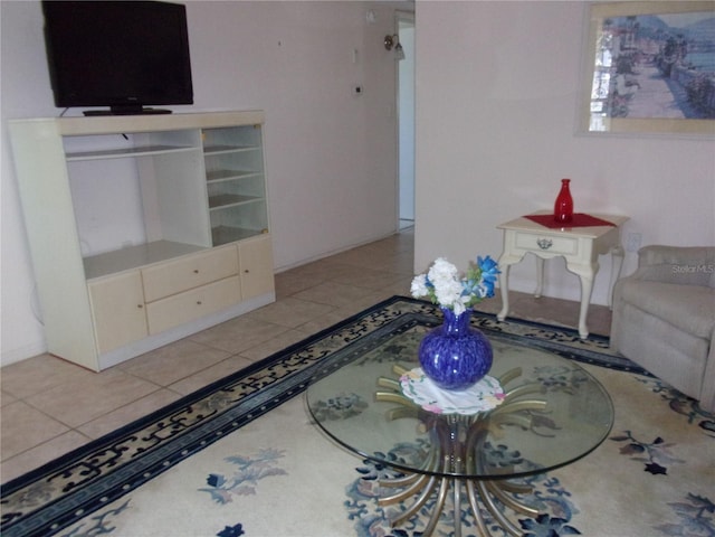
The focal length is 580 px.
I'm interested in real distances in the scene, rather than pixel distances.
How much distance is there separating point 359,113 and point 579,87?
7.49 ft

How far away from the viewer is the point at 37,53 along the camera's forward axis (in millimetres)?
3061

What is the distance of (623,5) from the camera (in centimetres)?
335

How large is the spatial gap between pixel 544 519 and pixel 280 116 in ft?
11.9

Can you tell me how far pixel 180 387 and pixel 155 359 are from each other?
0.41 meters

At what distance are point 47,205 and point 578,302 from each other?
128 inches

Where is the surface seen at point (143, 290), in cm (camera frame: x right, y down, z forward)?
(-117, 12, 317)

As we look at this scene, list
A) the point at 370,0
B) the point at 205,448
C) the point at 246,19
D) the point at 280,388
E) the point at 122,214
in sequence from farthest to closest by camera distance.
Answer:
the point at 370,0, the point at 246,19, the point at 122,214, the point at 280,388, the point at 205,448

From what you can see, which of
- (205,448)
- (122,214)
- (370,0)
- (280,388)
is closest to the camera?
(205,448)

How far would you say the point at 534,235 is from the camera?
10.9 feet

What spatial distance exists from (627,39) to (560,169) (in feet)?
2.74

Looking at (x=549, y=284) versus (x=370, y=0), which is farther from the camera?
(x=370, y=0)

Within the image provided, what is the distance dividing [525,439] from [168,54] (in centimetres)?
283

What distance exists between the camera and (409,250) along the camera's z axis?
17.8 feet

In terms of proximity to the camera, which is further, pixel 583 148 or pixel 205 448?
pixel 583 148

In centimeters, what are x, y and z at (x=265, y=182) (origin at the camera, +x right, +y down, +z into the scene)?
(-61, -57, 382)

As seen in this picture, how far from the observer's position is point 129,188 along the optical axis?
11.8ft

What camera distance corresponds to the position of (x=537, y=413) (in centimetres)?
180

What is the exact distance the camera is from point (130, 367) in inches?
121

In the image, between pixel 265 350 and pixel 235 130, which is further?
pixel 235 130

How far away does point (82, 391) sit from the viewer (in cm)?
284

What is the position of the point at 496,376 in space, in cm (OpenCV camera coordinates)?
(48, 37, 198)

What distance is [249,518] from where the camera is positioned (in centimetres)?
192
